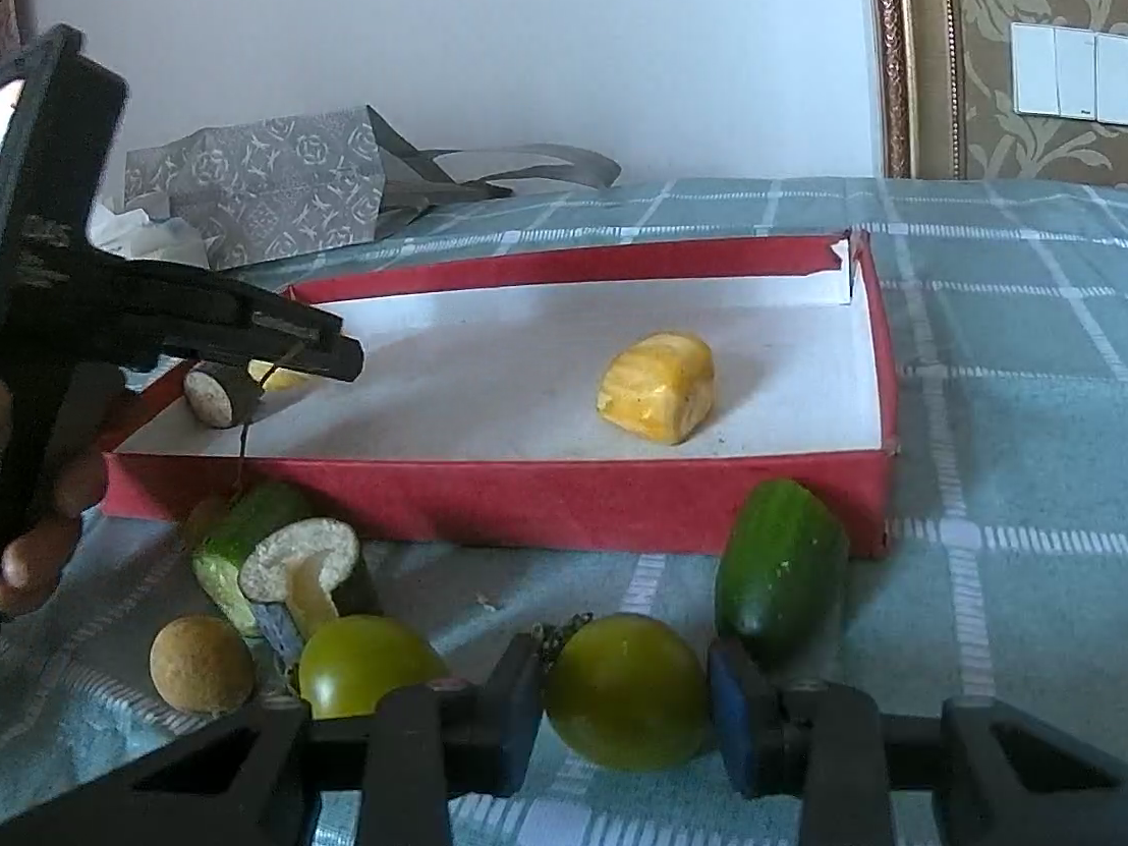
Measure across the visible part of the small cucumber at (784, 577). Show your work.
Physical size ≈ 2.9 cm
Endpoints: (726, 544), (833, 605)
Apparent size = √((833 - 726)² + (605 - 544)²) = 123 px
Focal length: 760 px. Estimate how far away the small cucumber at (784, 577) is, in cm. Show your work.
Distance from the camera = focal length × physical size / apparent size = 760 × 2.9 / 123 = 17.9 cm
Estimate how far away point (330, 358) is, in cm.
25.3
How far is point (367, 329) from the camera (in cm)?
40.9
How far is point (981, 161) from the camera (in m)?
0.63
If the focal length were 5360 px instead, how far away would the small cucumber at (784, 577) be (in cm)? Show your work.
Distance from the camera = focal length × physical size / apparent size = 5360 × 2.9 / 123 = 126.4 cm
